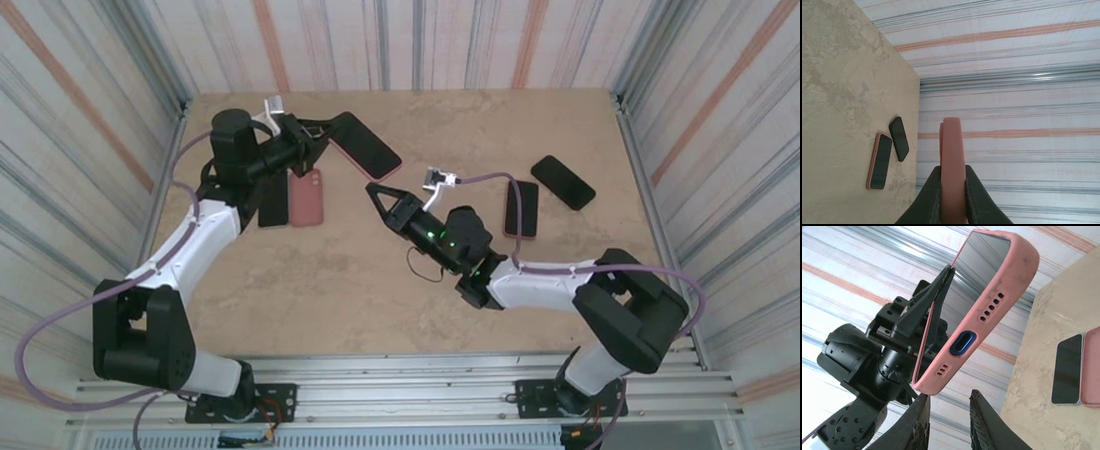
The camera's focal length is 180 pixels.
From the camera, how far is the pink case located at (952,154) in cm? Use a full sentence. Seen from the camera, the pink case located at (952,154) lies at a depth of 8.7 cm.
Of the surface at (1071,213) and the surface at (832,139), which has the smaller depth? Use a full sentence. Comparing the surface at (1071,213) with the surface at (832,139), the nearer to the camera is the surface at (832,139).
Say the depth of the surface at (880,125). Report lengths in cm. Use a full sentence. The camera is separated from the surface at (880,125) by 52.6 cm.
what is distance between the surface at (880,125) and the pink case located at (952,154)
Report lengths in cm. Use a full sentence. A straight line from the surface at (880,125) to the pink case located at (952,154) would be 48.4 cm long.
Is the surface at (972,150) farther from the camera than the surface at (941,55), or is it the other way around? Use a full sentence. In terms of distance to the camera, between the surface at (972,150) and the surface at (941,55) the larger belongs to the surface at (972,150).
From the surface at (1052,148), how far is the surface at (832,139) in cm? Use a full sentence. The direct distance between the surface at (1052,148) and the surface at (832,139) works out to 77.5 cm.
